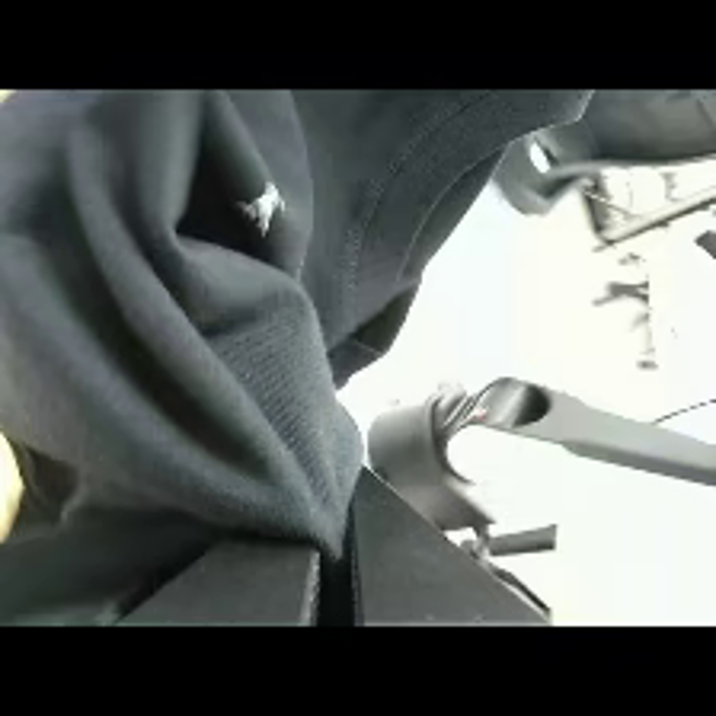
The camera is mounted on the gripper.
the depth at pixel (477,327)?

101.0 cm

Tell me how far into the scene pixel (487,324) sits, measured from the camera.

103.9 cm

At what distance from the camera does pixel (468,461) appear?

67.2 cm

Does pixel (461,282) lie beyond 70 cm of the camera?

Yes

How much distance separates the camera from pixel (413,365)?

86.2 cm

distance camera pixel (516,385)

66.9 cm

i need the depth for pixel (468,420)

65.6 cm

